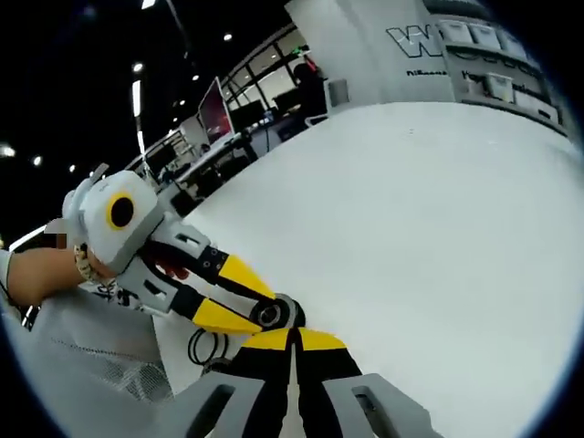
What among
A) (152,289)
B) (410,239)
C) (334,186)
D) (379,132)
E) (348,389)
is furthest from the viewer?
(379,132)

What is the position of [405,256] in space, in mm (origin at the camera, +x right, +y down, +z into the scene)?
(92, 21, 140)

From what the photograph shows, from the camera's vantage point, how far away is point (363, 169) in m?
0.268

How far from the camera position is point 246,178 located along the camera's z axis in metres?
0.511

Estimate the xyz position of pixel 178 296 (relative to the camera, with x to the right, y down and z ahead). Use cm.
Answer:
(-8.3, 4.6, 11.4)

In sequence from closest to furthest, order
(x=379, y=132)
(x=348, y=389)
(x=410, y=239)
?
(x=348, y=389) < (x=410, y=239) < (x=379, y=132)

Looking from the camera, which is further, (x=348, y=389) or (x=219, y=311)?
(x=219, y=311)

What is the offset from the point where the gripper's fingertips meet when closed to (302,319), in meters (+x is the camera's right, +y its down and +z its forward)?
(0.002, 0.005, 0.010)

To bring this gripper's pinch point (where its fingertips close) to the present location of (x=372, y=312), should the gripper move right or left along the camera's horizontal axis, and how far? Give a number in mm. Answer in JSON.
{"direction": "right", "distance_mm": 52}

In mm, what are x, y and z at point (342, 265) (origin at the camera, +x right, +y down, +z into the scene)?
(42, 31, 166)

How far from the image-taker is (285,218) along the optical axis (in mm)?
265

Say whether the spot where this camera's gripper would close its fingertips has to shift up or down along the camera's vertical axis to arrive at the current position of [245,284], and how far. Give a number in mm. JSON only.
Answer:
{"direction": "up", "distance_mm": 23}

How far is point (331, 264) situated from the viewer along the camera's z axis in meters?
0.172

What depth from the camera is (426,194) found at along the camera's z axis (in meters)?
0.174

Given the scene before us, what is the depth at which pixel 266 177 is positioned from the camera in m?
0.435

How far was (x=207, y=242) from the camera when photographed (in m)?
0.146

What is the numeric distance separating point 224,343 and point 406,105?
744mm

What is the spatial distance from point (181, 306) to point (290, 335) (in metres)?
0.079

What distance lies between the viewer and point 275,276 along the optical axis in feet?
0.639

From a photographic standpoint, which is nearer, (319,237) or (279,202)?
(319,237)

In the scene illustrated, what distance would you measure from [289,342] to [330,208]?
0.582 feet

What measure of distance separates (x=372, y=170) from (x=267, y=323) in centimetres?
24.2

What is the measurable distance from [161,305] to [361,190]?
0.799 ft

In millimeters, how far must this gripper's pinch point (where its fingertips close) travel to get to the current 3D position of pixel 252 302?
72

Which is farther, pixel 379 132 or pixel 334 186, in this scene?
pixel 379 132

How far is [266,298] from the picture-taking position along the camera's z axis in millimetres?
137

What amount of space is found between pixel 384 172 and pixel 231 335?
270 millimetres
